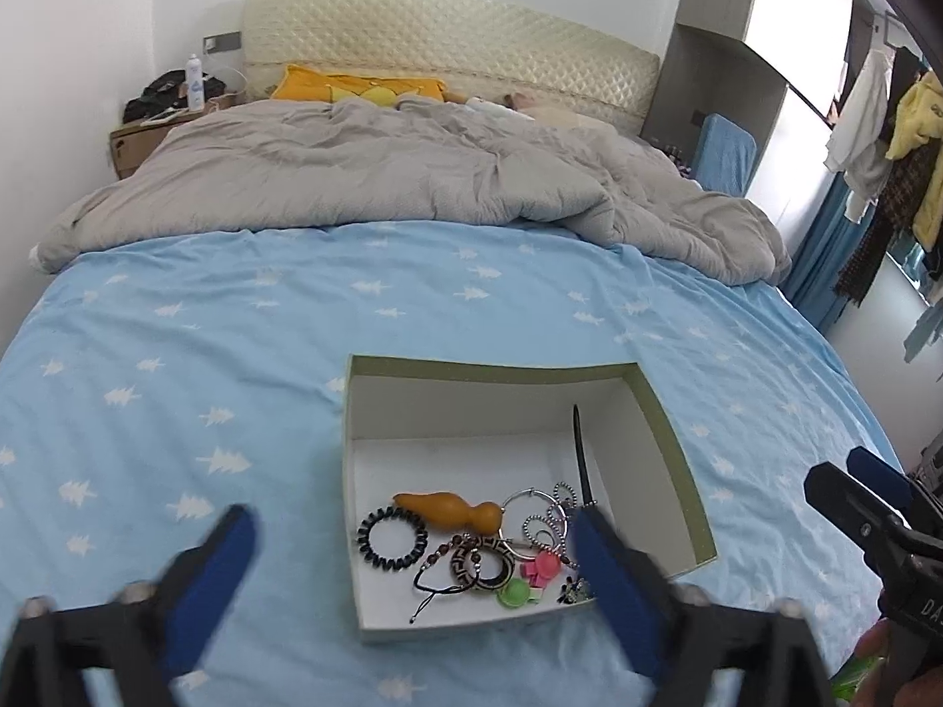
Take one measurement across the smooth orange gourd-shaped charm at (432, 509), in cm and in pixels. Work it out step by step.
Physical size ~ 8.5 cm
Opposite edges: (394, 504), (501, 519)
Size in pixels = sqrt((501 - 394)**2 + (519 - 504)**2) = 108 px
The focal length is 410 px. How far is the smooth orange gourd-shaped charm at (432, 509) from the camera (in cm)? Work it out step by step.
Depth = focal length * physical size / size in pixels = 410 * 8.5 / 108 = 32.3 cm
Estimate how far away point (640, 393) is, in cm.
30.4
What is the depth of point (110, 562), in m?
0.25
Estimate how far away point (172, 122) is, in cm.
97.7
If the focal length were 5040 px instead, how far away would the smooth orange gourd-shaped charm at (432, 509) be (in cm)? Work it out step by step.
Depth = focal length * physical size / size in pixels = 5040 * 8.5 / 108 = 396.7 cm
